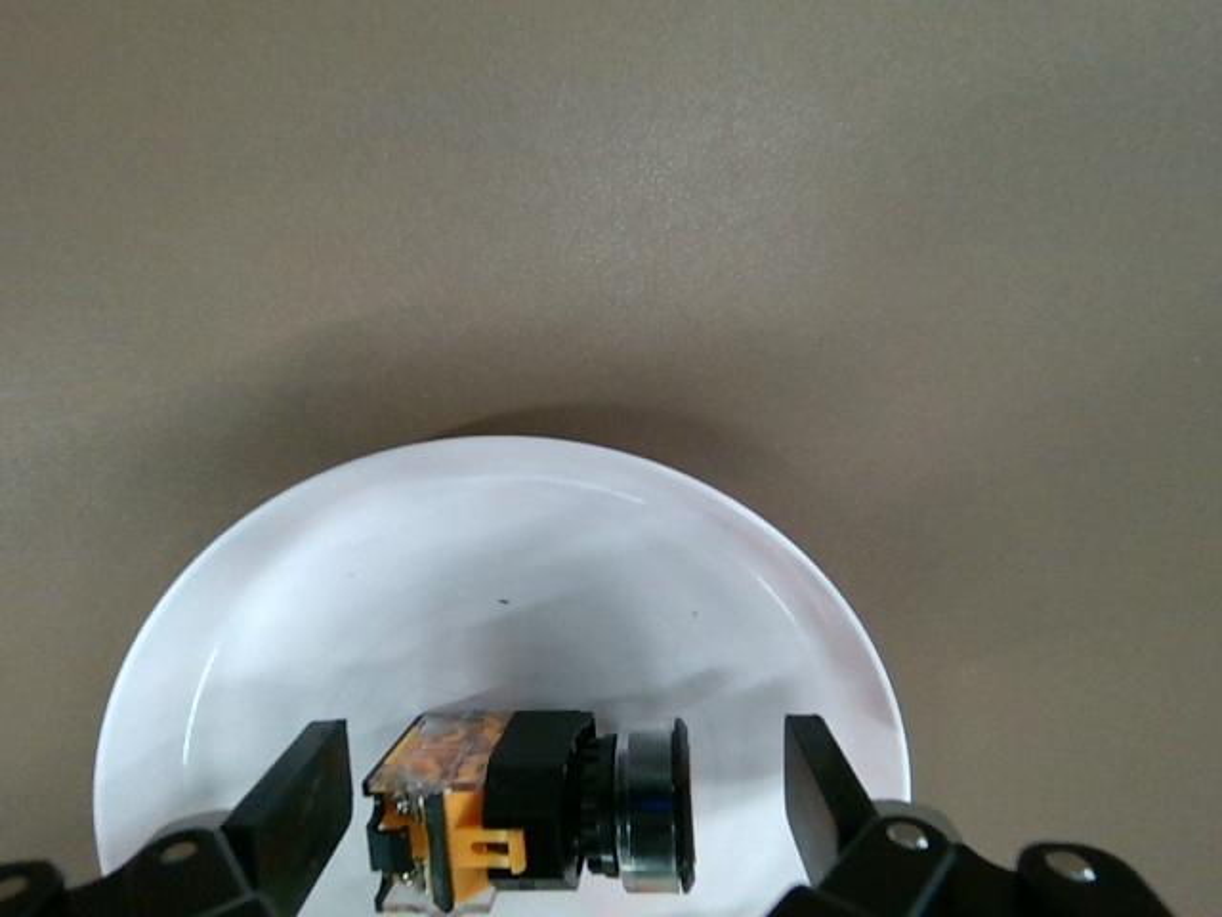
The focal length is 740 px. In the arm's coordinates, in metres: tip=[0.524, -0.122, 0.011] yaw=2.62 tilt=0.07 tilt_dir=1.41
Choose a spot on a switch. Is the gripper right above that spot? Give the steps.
Switch: pixel (535, 801)
Where the gripper would land: (566, 730)
Offset right in the image: about -0.006 m
Offset up in the image: about -0.008 m
Image right, in the arm's axes = (cos(yaw), sin(yaw)) = (cos(2.62), sin(2.62)) = (-0.867, 0.498)
Image up, in the arm's axes = (-sin(yaw), cos(yaw)) = (-0.498, -0.867)
Move = offset right * image right + offset up * image up = -0.006 * (-0.867, 0.498) + (-0.008) * (-0.498, -0.867) = (0.009, 0.004) m
Target = tip + move = (0.524, -0.122) + (0.009, 0.004) = (0.533, -0.118) m
Length of the move = sqrt(0.009^2 + 0.004^2) = 0.010 m
Lined up (within 0.02 m)? 0.010 < 0.02, so yes
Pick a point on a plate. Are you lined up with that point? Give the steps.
Plate: pixel (497, 572)
Where the gripper would land: (566, 730)
Offset right in the image: about -0.016 m
Offset up in the image: about 0.031 m
Image right, in the arm's axes = (cos(yaw), sin(yaw)) = (cos(2.62), sin(2.62)) = (-0.867, 0.498)
Image up, in the arm's axes = (-sin(yaw), cos(yaw)) = (-0.498, -0.867)
Move = offset right * image right + offset up * image up = -0.016 * (-0.867, 0.498) + 0.031 * (-0.498, -0.867) = (-0.002, -0.035) m
Target = tip + move = (0.524, -0.122) + (-0.002, -0.035) = (0.522, -0.157) m
Length of the move = sqrt((-0.002)^2 + (-0.035)^2) = 0.035 m
Lined up (within 0.02 m)? 0.035 >= 0.02, so no
